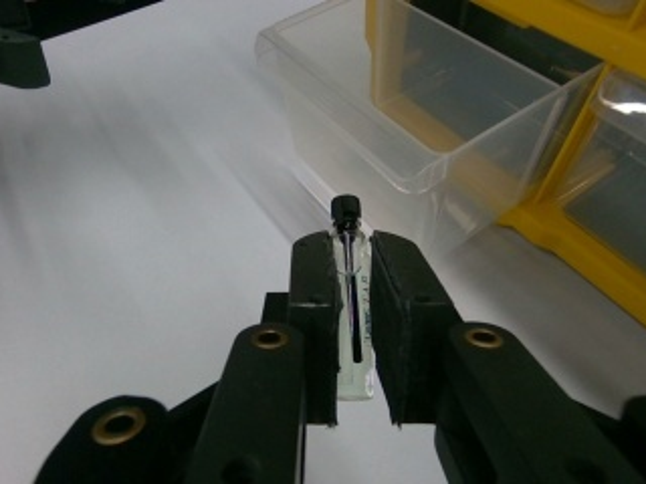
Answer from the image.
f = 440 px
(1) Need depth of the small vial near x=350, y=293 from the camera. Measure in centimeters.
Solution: About 9.2 centimeters
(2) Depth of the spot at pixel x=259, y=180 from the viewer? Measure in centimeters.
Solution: About 29.2 centimeters
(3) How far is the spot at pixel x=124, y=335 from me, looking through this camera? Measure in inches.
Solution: About 9.1 inches
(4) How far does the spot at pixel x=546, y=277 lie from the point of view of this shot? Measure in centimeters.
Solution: About 23.7 centimeters
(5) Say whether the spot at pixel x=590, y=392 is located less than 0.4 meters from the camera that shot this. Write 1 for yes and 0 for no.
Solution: 1
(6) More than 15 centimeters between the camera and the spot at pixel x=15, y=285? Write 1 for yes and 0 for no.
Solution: 1
